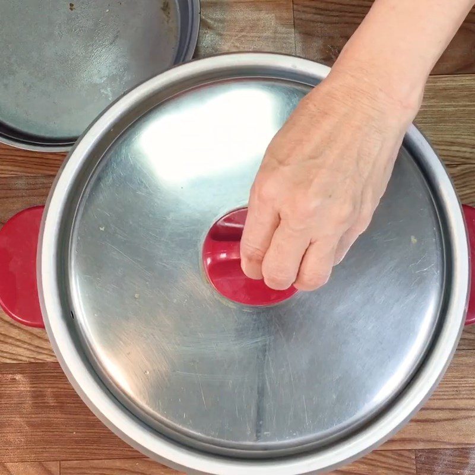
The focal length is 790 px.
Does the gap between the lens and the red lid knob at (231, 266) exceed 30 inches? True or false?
false
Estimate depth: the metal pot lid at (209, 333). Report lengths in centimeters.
about 55.3 centimeters
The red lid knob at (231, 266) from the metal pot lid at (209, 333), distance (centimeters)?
about 5.0 centimeters
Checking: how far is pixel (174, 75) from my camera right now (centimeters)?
about 56.7 centimeters
